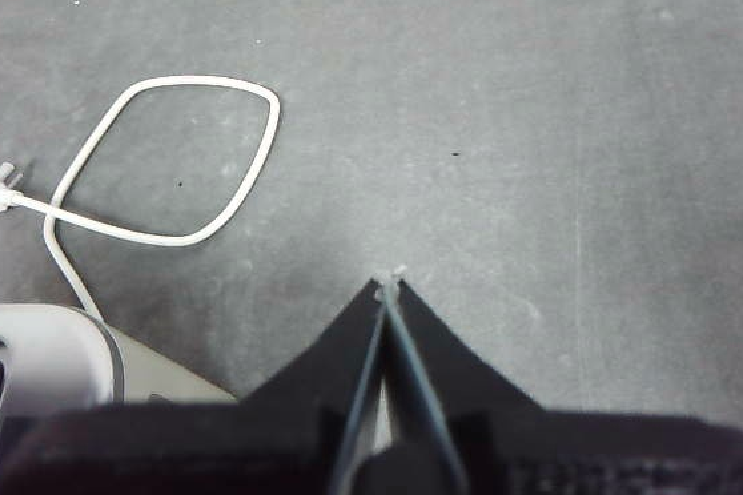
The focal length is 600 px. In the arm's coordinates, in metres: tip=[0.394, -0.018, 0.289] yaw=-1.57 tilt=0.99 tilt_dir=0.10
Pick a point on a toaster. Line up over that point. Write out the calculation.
Toaster: at (40, 369)
Going straight down, the gripper lands at: (460, 481)
Gap right in the image ≈ -0.148 m
Gap up in the image ≈ 0.014 m
Image right, in the arm's axes = (cos(yaw), sin(yaw)) = (cos(-1.57), sin(-1.57)) = (0.001, -1.000)
Image up, in the arm's axes = (-sin(yaw), cos(yaw)) = (1.000, 0.001)
Move = gap right × image right + gap up × image up = -0.148 × (0.001, -1.000) + 0.014 × (1.000, 0.001) = (0.014, 0.148) m
New position = tip + move = (0.394, -0.018) + (0.014, 0.148) = (0.408, 0.130) m
Distance to move = √(0.014² + 0.148²) = 0.149 m
Lined up to begin with (within 0.02 m)? 0.149 ≥ 0.02, so no
